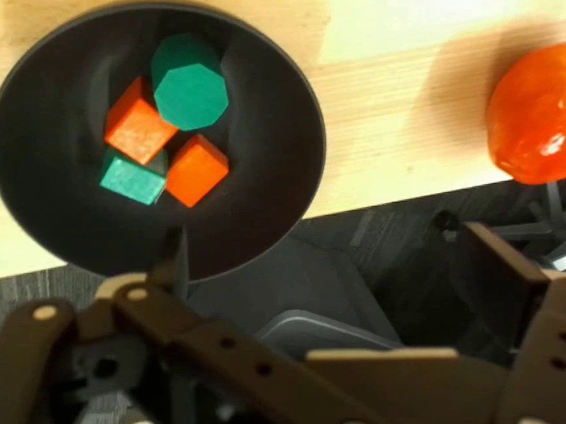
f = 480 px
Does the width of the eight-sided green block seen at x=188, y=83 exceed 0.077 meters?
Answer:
Nope.
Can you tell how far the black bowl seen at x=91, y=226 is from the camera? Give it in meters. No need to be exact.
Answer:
About 0.30 meters.
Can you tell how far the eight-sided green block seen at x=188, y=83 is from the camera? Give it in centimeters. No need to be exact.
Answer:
About 25 centimeters.
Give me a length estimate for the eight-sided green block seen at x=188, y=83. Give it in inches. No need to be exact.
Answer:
About 2 inches.
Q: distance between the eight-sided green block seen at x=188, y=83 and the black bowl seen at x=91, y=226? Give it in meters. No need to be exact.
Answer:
About 0.11 meters.
